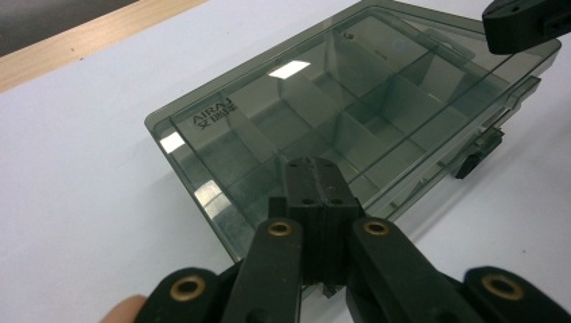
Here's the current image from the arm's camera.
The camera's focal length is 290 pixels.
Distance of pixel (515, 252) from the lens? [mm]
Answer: about 172 mm
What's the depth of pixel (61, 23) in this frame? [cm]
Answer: about 147.0 cm
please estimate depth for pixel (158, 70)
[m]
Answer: about 0.266 m
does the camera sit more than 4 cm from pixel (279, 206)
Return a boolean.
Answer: true
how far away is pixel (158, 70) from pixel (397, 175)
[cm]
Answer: about 22.7 cm
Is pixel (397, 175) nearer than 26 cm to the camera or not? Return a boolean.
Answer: true
